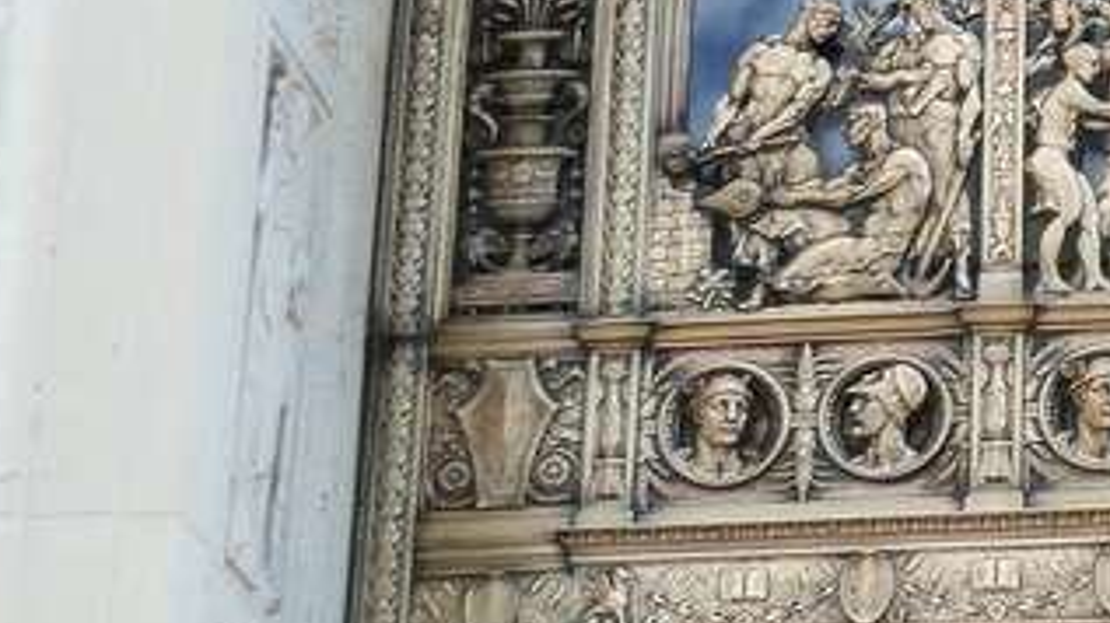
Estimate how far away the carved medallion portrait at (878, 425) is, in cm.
1286.3
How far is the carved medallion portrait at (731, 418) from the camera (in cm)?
1289.5
